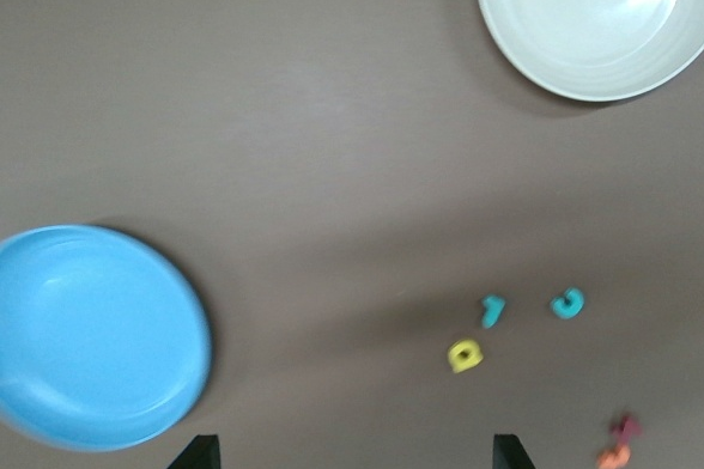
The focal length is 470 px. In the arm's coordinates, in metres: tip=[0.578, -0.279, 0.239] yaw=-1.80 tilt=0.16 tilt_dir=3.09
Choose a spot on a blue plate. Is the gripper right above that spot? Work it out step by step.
Blue plate: pixel (104, 334)
Going straight down, the gripper lands at: (366, 270)
Gap right in the picture ≈ -0.229 m
Gap up in the picture ≈ -0.049 m
Picture right, in the arm's axes = (cos(yaw), sin(yaw)) = (cos(-1.80), sin(-1.80)) = (-0.227, -0.974)
Picture up, in the arm's axes = (-sin(yaw), cos(yaw)) = (0.974, -0.227)
Move = gap right × picture right + gap up × picture up = -0.229 × (-0.227, -0.974) + (-0.049) × (0.974, -0.227) = (0.004, 0.234) m
Goal = tip + move = (0.578, -0.279) + (0.004, 0.234) = (0.582, -0.045) m
Length of the move = √(0.004² + 0.234²) = 0.234 m
Lined up (within 0.02 m)? 0.234 ≥ 0.02, so no
